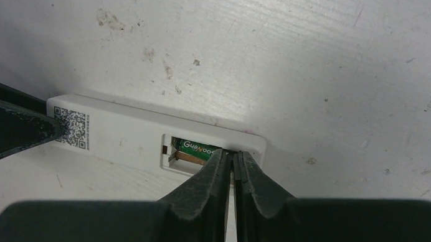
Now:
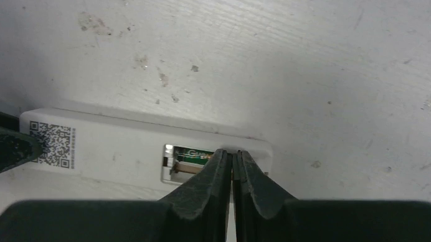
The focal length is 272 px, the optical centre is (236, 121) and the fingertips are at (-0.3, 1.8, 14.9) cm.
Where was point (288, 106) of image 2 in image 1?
[285, 102]
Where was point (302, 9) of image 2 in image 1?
[300, 5]
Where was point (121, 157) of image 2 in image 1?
[127, 142]
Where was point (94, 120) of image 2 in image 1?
[105, 108]
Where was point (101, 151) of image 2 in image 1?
[110, 136]
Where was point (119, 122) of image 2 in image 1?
[128, 111]
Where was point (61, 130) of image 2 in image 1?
[78, 116]
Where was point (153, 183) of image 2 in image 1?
[154, 168]
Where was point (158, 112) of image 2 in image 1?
[163, 102]
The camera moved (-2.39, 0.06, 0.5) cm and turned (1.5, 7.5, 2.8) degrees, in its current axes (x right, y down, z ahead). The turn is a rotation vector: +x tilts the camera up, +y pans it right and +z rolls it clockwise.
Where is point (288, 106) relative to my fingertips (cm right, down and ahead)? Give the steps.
Same point in image 1: (285, 102)
Lens distortion: small
Without the rotation = (285, 102) rotated by (-1.5, -7.5, -2.8) degrees = (248, 108)
Shift in x = 248 - 288 = -40 px
Pixels from centre = 248 - 236 = 12 px
Depth = (focal length * move right - pixels from centre * move ahead) / shift = (272 * (-2.39) - 12 * 0.5) / (-40) = (-650.08 - 6) / (-40) = -656.08 / (-40) = 16.4 cm
Right of the camera = (x - centre x) * depth / focal length = (288 - 236) * 16.4 / 272 = 3.1 cm
Down from the camera = (y - centre y) * depth / focal length = (106 - 121) * 16.4 / 272 = -0.9 cm
From the fingertips = (right, down, depth) - fingertips = (3.1, -0.9, 16.4) - (-0.3, 1.8, 14.9) = (3.4, -2.7, 1.5) cm
Between the fingers? no
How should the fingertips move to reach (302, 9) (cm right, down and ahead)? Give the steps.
Same point in image 1: (300, 5)
Lens distortion: small
Without the rotation = (300, 5) rotated by (-1.5, -7.5, -2.8) degrees = (258, 14)
Shift in x = 258 - 302 = -44 px
Pixels from centre = 258 - 236 = 22 px
Depth = (focal length * move right - pixels from centre * move ahead) / shift = (272 * (-2.39) - 22 * 0.5) / (-44) = (-650.08 - 11) / (-44) = -661.08 / (-44) = 15.0 cm
Right of the camera = (x - centre x) * depth / focal length = (302 - 236) * 15.0 / 272 = 3.6 cm
Down from the camera = (y - centre y) * depth / focal length = (9 - 121) * 15.0 / 272 = -6.2 cm
From the fingertips = (right, down, depth) - fingertips = (3.6, -6.2, 15.0) - (-0.3, 1.8, 14.9) = (3.9, -8.0, 0.1) cm
Between the fingers? no
